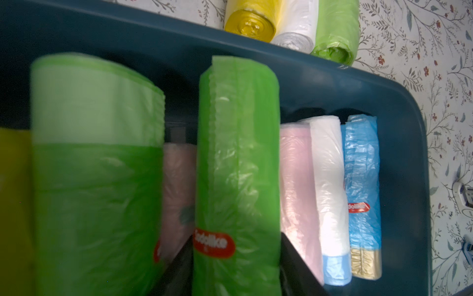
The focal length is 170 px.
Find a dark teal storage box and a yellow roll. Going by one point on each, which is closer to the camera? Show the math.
Dark teal storage box: pixel (166, 47), depth ~ 8.7 cm
Yellow roll: pixel (250, 15), depth ~ 13.5 cm
Depths: 8.7 < 13.5
Closer: dark teal storage box
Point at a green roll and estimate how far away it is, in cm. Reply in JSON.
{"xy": [244, 172], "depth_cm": 6.4}
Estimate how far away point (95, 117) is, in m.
0.059
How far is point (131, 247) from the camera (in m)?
0.063
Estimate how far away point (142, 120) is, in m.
0.068
